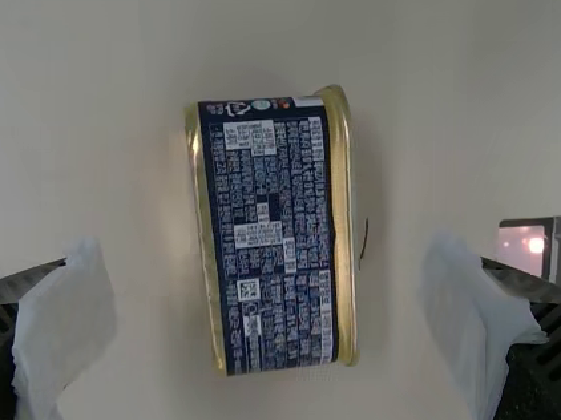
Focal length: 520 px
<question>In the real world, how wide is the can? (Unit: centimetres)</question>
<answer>5.1 cm.</answer>
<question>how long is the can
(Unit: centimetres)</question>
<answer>9.2 cm.</answer>
